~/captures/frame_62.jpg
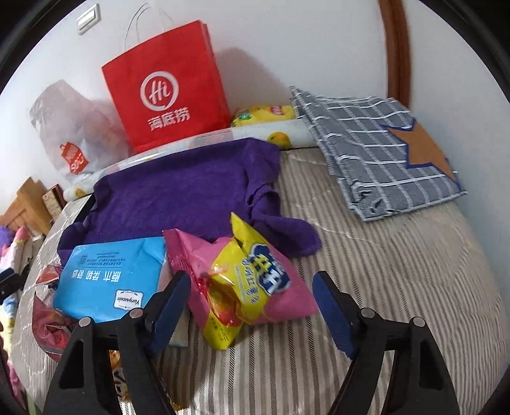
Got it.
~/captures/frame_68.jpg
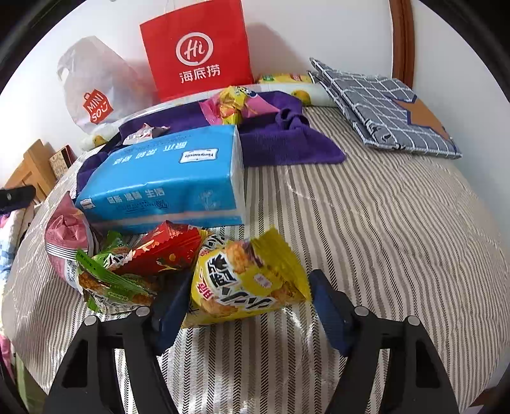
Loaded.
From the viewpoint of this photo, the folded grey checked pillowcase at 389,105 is 27 cm away.
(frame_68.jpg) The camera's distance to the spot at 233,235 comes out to 16 cm.
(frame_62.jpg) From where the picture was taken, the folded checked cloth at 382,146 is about 25 cm away.
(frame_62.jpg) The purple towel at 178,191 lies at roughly 29 cm from the camera.
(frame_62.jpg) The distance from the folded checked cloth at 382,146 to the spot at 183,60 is 37 cm.
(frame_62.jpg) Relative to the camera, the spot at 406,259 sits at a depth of 16 cm.
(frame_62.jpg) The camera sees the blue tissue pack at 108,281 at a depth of 12 cm.
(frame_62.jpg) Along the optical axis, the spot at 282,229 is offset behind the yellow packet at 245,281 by 6 cm.
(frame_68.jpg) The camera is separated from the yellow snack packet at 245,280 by 8 cm.
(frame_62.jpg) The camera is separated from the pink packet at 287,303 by 13 cm.
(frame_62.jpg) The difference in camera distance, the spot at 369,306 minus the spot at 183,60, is -10 cm.
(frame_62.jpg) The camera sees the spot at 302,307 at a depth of 14 cm.
